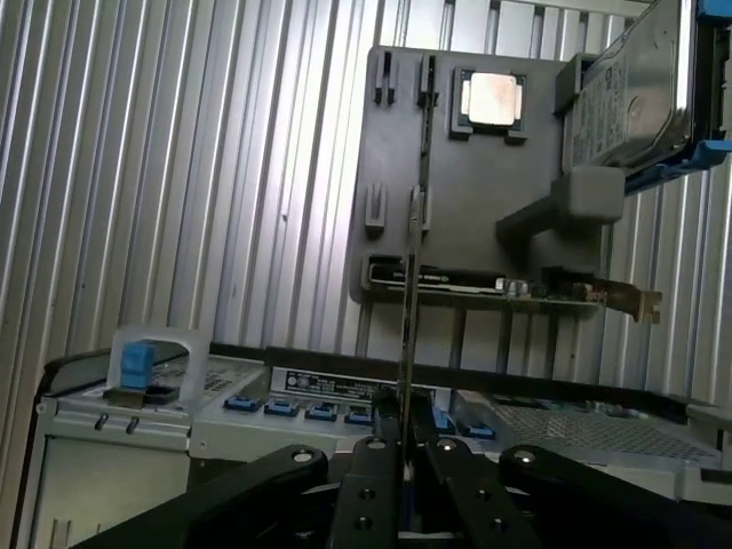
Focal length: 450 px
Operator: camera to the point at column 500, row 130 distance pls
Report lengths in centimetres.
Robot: About 37cm.
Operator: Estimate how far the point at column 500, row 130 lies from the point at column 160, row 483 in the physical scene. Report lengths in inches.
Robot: ~13in
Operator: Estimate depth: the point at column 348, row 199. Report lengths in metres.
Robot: I'd estimate 0.38m.
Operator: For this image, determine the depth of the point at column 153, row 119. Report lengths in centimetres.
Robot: Somewhere near 38cm.
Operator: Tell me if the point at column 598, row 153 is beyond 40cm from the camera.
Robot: No
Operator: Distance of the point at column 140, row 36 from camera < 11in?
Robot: No
